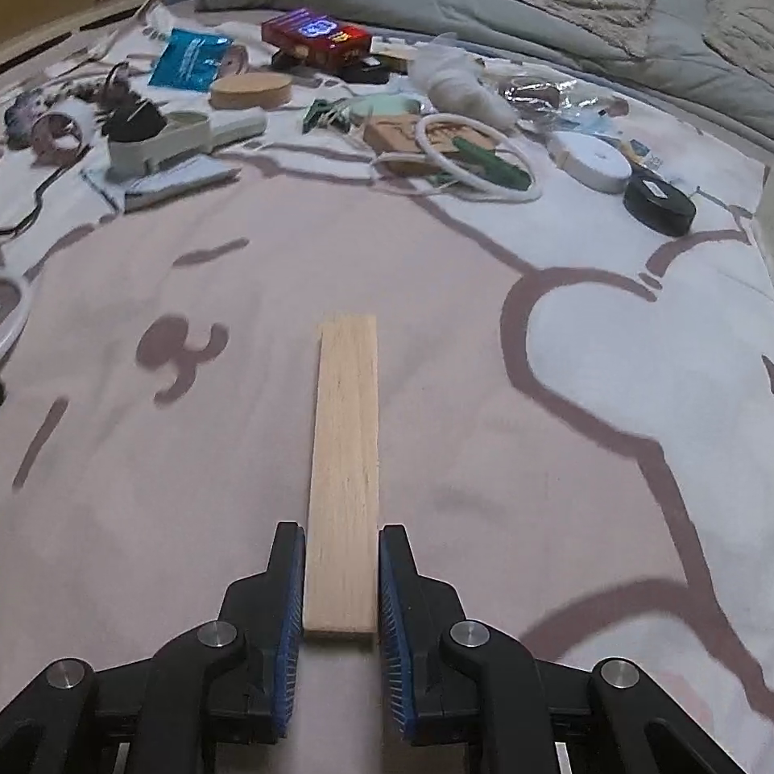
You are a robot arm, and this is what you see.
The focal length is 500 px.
If things can only be pushed leftward in the camera's view, which of the wooden strip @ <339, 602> or the blue packet @ <192, 57> should be pushed to widen the gap between them?
the blue packet

Project the centers of the blue packet @ <192, 57> and the wooden strip onto the image's horizontal axis. Which end of the resulting interval, right or left, comes from the wooden strip?
right

If the items were numbered upward starting from the bottom of the picture, which of the blue packet @ <192, 57> or the wooden strip gets the larger number?
the blue packet

